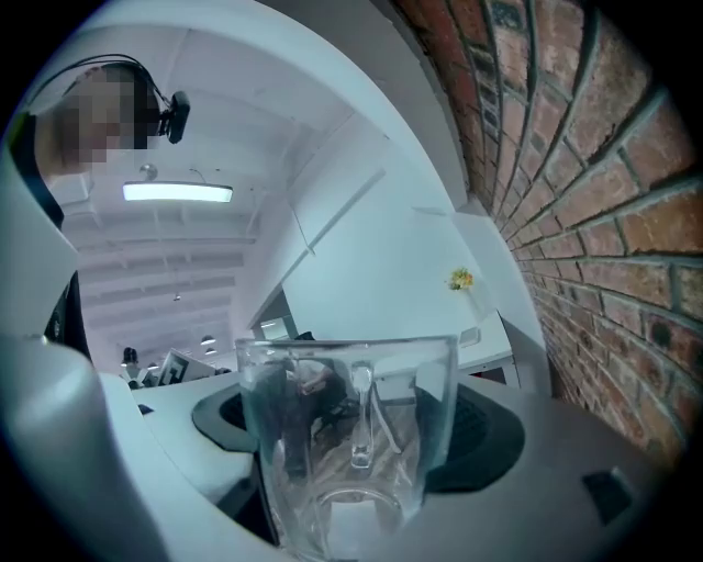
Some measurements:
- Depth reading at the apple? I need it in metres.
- I can't find the apple in this picture.
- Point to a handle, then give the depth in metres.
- (366, 415), 0.07 m
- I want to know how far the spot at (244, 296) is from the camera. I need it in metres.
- 3.91 m, roughly.
